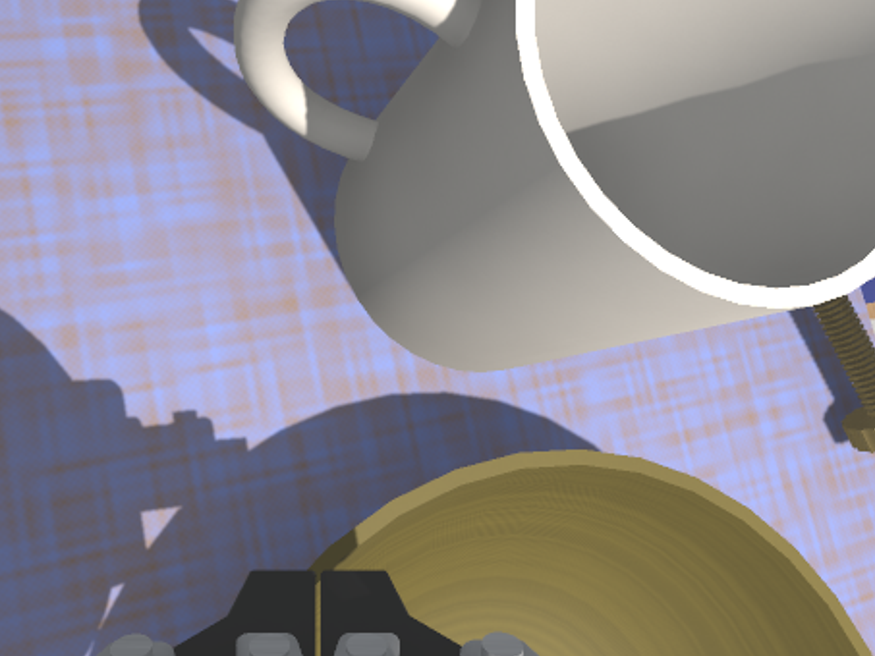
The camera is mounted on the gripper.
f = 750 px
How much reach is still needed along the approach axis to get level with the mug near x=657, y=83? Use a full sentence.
Ignoring sideways offset, the mug near x=657, y=83 is ahead of the fingertips along the gripper's pointing direction by 0.082 m.

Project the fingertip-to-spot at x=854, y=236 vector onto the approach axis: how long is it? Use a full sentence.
The forward distance from the fingertips along the gripper's pointing direction to the spot at x=854, y=236 is 0.027 m.

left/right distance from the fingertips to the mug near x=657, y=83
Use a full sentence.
The sideways correction needed to align the end effector with the mug near x=657, y=83 is 0.078 m to the right.

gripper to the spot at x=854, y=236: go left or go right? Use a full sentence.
With respect to the fingers, the spot at x=854, y=236 is located on the right.

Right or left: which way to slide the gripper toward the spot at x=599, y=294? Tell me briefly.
The spot at x=599, y=294 is positioned to the gripper's right.

